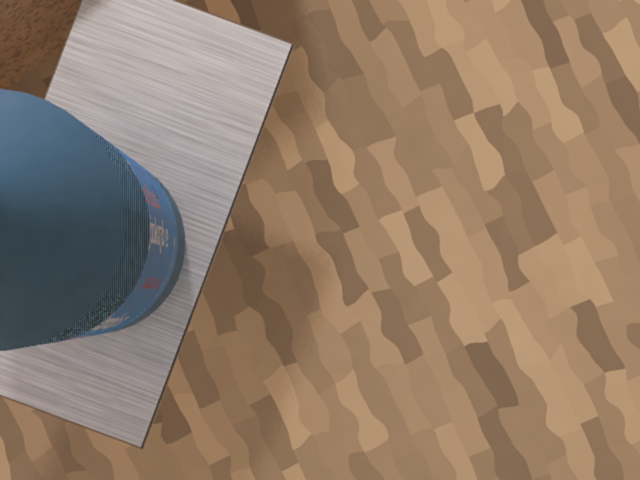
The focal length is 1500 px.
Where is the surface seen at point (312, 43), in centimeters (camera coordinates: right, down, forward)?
(-0.4, -11.8, 90.2)

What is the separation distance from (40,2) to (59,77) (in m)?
0.071

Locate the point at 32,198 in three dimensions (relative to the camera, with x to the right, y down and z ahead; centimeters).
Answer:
(-8.8, -1.3, 46.1)

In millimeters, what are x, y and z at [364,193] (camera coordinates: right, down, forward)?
(27, -28, 899)

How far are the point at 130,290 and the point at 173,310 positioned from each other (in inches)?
6.32

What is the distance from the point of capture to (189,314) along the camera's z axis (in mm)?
734

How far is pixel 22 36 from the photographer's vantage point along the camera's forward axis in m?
0.823

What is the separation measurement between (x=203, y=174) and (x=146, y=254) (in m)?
0.163

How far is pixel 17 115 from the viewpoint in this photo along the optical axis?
487 mm

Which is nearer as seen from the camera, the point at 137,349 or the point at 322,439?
the point at 137,349

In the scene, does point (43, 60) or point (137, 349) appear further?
point (43, 60)

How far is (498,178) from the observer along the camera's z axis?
899 mm

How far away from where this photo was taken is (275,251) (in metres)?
0.898

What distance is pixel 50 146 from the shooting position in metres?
0.481

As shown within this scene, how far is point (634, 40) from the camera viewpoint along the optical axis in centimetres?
90.2

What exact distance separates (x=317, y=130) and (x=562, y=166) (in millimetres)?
148

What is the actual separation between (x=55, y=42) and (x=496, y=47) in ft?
0.858

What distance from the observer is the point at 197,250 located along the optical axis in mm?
735

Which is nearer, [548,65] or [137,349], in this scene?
[137,349]

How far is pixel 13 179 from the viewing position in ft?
1.497

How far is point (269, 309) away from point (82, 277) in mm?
410
